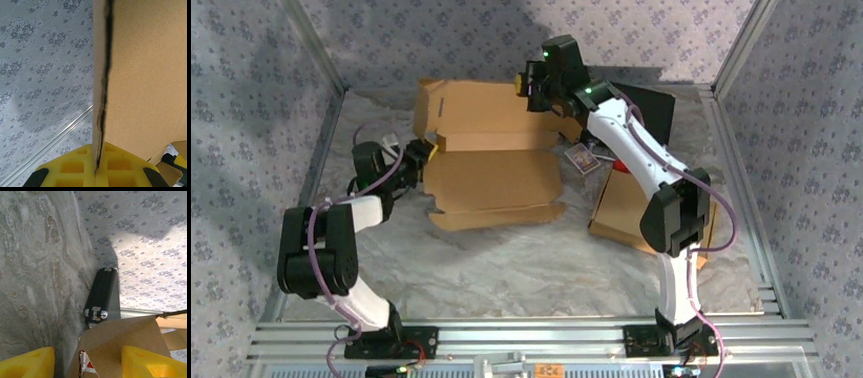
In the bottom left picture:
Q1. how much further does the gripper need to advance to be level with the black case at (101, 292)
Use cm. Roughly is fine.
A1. about 37 centimeters

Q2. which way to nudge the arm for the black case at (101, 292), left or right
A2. right

